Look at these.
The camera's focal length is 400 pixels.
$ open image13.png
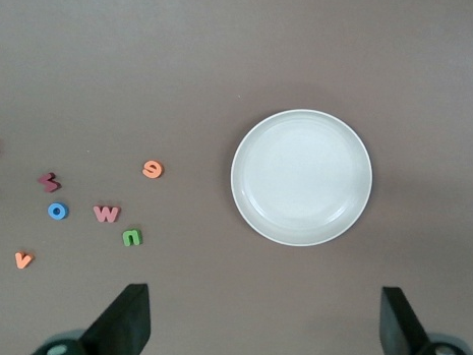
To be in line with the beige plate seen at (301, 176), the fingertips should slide 25 millimetres right.
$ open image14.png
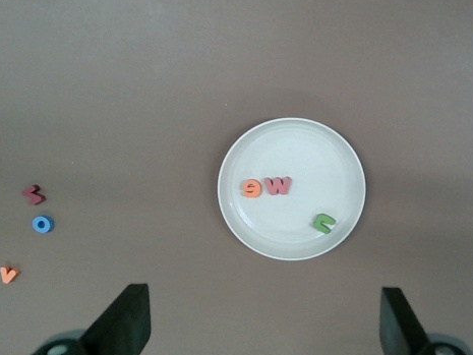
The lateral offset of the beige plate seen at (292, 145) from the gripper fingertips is 12 millimetres right.
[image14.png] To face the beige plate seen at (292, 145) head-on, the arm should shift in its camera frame up.
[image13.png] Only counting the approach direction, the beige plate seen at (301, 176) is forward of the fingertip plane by 408 millimetres.
